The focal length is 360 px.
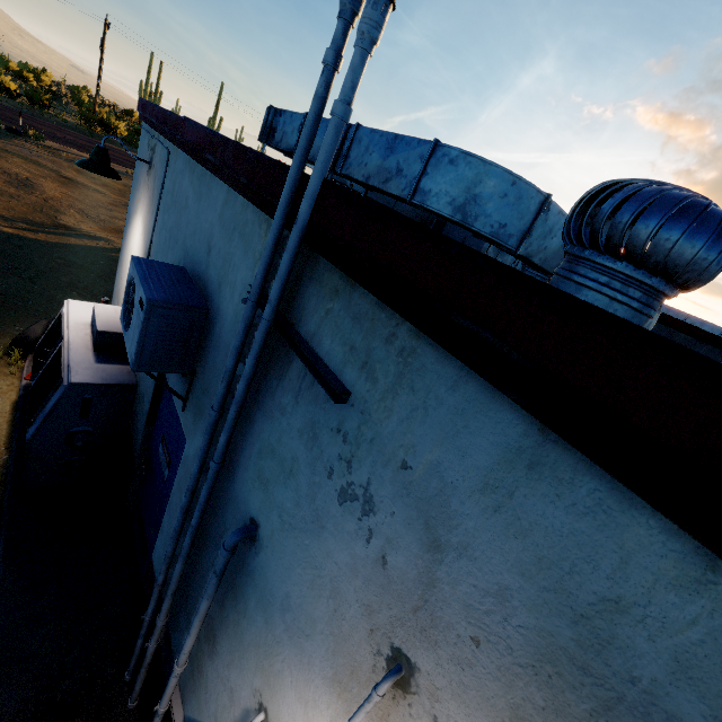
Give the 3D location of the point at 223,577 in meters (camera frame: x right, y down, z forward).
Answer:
(-0.79, 1.25, 2.09)

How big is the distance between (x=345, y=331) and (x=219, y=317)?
136cm

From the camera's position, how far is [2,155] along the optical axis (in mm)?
15344

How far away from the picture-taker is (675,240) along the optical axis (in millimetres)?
1279

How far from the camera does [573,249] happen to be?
155 centimetres

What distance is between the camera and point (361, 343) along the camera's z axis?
1343 millimetres

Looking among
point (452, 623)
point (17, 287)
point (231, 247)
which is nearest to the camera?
point (452, 623)

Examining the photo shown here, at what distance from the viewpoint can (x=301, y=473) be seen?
5.16 ft

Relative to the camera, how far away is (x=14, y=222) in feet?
34.2

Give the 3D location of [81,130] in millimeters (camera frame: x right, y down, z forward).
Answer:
(-22418, -18523, 28984)

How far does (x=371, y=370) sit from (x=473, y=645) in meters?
0.83

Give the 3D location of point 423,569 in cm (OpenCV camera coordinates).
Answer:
(19, 62, 107)

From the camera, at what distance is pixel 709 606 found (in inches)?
24.6

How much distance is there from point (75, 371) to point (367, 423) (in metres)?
4.02

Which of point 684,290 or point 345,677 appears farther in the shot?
point 684,290

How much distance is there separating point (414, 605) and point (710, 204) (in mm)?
1676

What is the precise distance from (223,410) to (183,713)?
212cm

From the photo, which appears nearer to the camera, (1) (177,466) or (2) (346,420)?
(2) (346,420)

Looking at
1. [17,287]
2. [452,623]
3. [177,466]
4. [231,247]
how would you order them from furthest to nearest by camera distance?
[17,287], [177,466], [231,247], [452,623]

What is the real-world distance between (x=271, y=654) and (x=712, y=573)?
5.73 feet

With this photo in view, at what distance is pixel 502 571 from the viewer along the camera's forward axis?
0.89 meters

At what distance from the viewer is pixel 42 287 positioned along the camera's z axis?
8.14 meters

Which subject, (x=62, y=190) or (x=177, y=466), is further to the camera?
(x=62, y=190)
